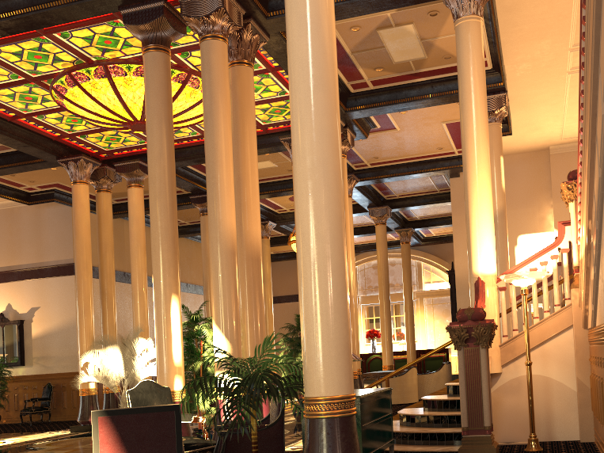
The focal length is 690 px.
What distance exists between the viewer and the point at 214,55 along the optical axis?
930cm

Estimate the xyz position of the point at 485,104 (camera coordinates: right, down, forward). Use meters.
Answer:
(2.32, -1.52, 8.93)

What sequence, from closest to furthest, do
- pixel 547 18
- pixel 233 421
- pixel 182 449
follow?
pixel 233 421 < pixel 182 449 < pixel 547 18

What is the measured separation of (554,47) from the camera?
1224 cm

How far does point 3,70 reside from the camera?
1207 centimetres

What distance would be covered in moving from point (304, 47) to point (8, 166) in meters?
12.9

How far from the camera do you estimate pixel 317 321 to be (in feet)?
15.2

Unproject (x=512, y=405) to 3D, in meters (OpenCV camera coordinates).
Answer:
(2.66, 2.21, 8.19)

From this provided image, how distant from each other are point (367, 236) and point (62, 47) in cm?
1870

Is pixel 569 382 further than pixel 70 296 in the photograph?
No

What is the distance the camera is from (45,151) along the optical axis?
1522 cm

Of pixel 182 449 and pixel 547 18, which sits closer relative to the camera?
pixel 182 449

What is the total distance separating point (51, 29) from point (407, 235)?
16848 mm

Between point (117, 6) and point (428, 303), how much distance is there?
72.8ft

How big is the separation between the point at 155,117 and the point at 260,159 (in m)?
8.10

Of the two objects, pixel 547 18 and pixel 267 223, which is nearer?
pixel 547 18

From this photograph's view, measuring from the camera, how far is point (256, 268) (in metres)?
9.58

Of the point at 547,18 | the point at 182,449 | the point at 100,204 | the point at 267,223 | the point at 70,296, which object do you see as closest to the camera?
the point at 182,449

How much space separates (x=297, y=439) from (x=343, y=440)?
19.7 feet

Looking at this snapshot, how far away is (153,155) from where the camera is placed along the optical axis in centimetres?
935

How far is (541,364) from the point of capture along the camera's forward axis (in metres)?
8.16

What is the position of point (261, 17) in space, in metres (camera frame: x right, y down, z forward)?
(-0.56, -2.79, 10.05)

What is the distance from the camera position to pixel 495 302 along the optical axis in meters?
8.42
